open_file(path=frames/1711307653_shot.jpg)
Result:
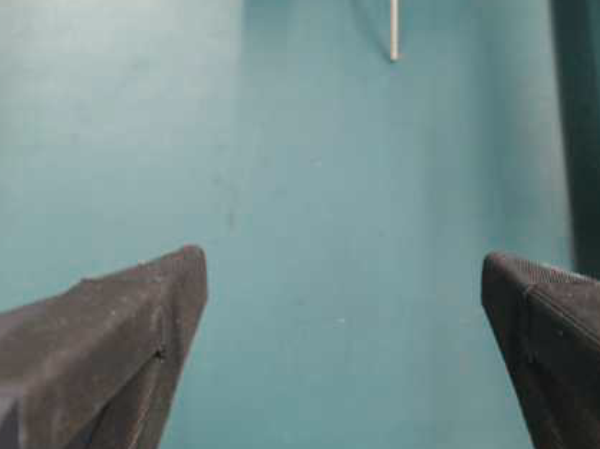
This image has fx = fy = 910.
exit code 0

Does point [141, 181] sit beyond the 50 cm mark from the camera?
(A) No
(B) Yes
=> (A)
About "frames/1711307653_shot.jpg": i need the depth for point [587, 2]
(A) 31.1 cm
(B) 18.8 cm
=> (A)
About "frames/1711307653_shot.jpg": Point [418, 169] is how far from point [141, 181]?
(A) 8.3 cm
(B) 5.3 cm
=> (A)
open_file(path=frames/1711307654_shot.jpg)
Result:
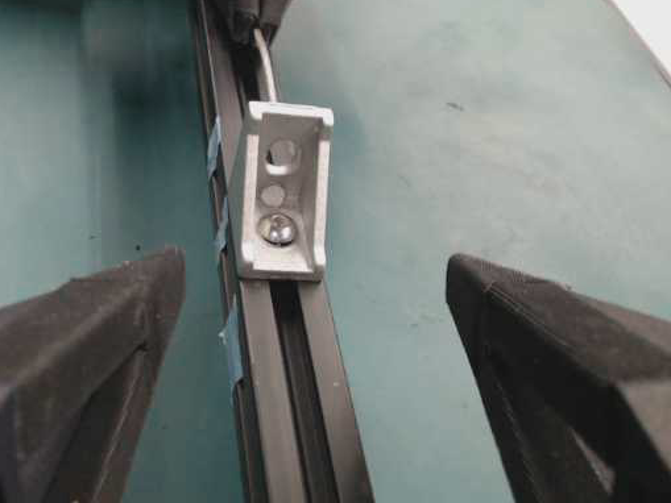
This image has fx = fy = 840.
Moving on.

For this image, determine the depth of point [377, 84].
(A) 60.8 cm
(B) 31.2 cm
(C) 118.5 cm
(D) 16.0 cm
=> (B)
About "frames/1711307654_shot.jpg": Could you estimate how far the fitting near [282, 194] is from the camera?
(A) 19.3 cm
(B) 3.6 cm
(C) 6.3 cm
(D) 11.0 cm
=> (A)
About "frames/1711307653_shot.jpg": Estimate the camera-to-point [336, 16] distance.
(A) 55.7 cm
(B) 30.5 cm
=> (B)
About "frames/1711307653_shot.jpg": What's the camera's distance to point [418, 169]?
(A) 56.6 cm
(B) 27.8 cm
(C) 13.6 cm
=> (B)
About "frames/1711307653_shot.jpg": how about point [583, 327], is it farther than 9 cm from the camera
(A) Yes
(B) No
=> (A)
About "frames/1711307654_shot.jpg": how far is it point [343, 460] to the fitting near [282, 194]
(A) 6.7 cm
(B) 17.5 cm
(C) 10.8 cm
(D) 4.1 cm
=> (A)
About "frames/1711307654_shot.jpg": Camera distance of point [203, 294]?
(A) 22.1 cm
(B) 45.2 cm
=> (A)
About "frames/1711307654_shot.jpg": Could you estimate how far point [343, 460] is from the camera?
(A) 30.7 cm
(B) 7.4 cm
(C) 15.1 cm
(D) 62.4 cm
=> (C)
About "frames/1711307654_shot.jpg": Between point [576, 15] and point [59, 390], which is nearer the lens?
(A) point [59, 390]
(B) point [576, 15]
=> (A)
